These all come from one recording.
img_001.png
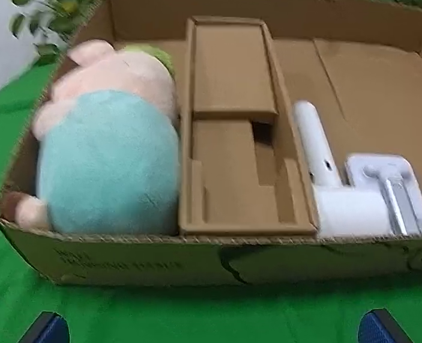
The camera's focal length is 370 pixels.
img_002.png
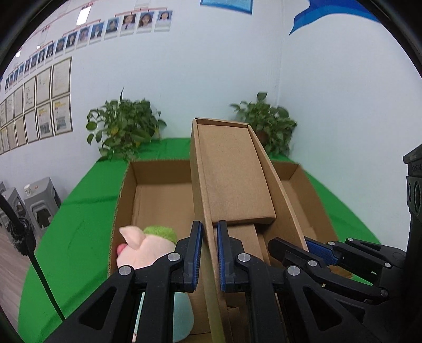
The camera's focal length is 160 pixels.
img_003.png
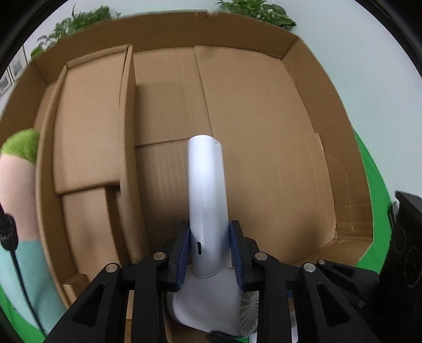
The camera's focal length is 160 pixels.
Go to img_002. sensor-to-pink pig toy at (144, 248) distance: 0.199 m
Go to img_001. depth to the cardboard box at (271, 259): 0.208 m
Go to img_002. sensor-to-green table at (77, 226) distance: 0.343 m
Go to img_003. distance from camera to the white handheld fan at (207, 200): 0.099 m
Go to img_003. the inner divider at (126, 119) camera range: 0.105 m
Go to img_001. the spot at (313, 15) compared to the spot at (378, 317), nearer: The spot at (378, 317)
